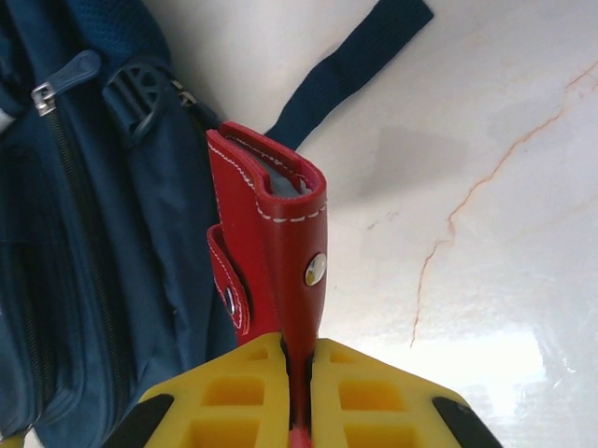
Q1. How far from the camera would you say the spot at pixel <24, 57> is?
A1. Close to 20.1 centimeters.

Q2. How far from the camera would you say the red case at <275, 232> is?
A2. Close to 6.5 centimeters.

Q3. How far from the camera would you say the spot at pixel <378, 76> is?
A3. Close to 18.5 centimeters.

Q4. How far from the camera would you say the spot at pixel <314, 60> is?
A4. Close to 20.0 centimeters.

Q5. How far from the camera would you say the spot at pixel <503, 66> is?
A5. Close to 15.8 centimeters.

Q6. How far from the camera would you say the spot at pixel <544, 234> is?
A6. Close to 16.4 centimeters.

